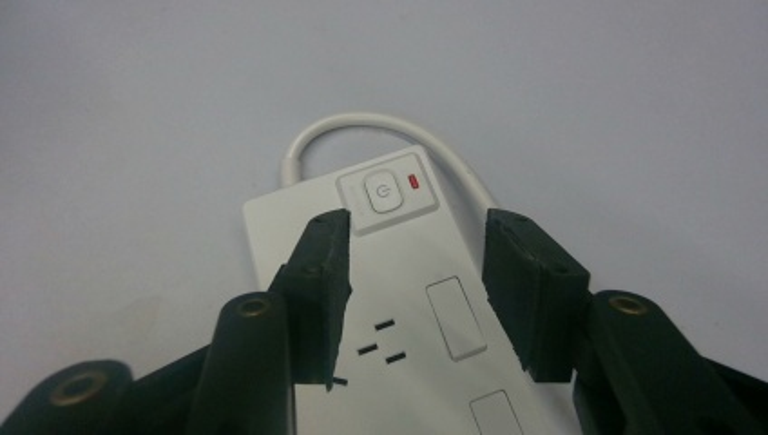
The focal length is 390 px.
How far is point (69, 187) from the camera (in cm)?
20.9
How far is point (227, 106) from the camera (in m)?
0.22
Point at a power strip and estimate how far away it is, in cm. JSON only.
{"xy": [433, 379], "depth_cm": 14.2}
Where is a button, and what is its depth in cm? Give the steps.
Pixel: (383, 189)
Endpoints: (375, 172), (391, 211)
Apparent size = √((391 - 375)² + (211 - 172)²) = 42 px
Actual size ≈ 1.9 cm
Depth = focal length · actual size / apparent size = 390 · 1.9 / 42 = 17.6 cm
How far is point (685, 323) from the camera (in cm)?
16.6
